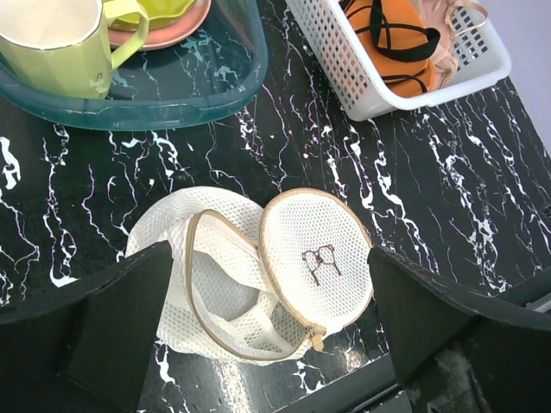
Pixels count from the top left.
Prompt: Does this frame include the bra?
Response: Yes

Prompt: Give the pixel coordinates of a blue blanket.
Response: I can't spot any blue blanket.

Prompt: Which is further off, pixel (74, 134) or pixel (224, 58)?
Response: Looks like pixel (224, 58).

